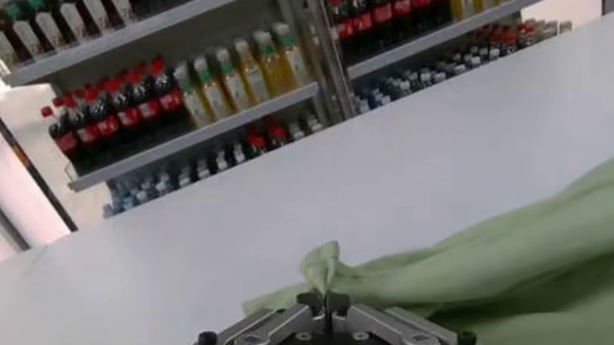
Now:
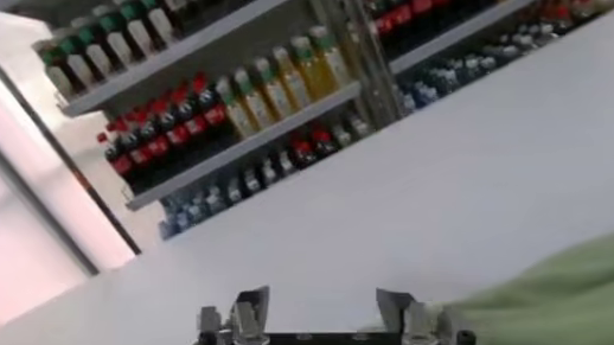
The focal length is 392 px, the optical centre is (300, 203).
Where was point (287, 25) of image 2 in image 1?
[251, 18]
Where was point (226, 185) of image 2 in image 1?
[178, 173]
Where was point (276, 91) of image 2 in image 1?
[235, 83]
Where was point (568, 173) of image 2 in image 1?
[481, 182]
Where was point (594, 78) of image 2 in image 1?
[517, 100]
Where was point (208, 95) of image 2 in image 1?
[164, 79]
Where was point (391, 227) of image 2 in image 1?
[321, 220]
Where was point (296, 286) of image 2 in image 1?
[225, 271]
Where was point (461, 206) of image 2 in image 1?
[386, 206]
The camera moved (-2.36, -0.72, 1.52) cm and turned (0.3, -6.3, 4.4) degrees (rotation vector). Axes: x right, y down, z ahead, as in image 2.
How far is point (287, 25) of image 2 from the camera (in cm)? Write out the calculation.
In image 1: (251, 18)
Lens distortion: small
Without the rotation = (251, 18) rotated by (-0.3, 6.3, -4.4) degrees = (281, 25)
Parallax in x = 281 − 287 = -6 px, too small to triangulate
Depth ≈ 147.4 cm
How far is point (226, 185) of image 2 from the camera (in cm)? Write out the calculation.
In image 1: (178, 173)
Lens distortion: small
Without the rotation = (178, 173) rotated by (-0.3, 6.3, -4.4) degrees = (222, 183)
Parallax in x = 222 − 226 = -4 px, too small to triangulate
Depth ≈ 148.2 cm
